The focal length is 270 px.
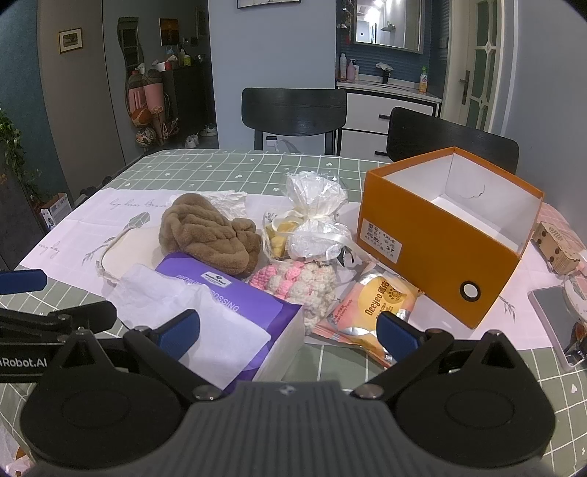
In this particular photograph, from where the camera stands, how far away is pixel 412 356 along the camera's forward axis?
72mm

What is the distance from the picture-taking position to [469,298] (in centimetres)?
25.8

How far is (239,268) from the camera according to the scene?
0.894 feet

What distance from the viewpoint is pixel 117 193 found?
0.545m

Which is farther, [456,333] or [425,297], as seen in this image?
[425,297]

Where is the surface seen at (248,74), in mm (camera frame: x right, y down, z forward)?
(-292, -1236, 1677)

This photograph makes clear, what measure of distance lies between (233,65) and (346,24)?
0.942m

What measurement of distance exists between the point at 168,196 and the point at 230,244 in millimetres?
306

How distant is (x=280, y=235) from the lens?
32.3 cm

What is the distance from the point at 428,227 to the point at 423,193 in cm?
21.1

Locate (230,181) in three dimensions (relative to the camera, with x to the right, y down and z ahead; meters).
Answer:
(-0.121, -0.136, 0.554)

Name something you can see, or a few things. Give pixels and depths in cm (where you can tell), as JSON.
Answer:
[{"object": "brown plush cloth", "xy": [209, 235], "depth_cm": 27.7}, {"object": "open orange box", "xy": [448, 228], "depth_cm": 25.6}, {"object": "phone", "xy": [554, 323]}, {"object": "snack packet", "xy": [371, 312]}, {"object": "purple tissue pack", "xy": [260, 310], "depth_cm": 20.8}]

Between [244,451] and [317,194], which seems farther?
[317,194]

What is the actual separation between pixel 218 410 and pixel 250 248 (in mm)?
270

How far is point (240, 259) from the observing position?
277 millimetres

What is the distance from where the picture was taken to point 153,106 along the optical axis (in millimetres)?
2378

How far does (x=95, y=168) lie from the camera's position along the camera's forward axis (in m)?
2.009

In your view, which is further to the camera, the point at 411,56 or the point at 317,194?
the point at 411,56
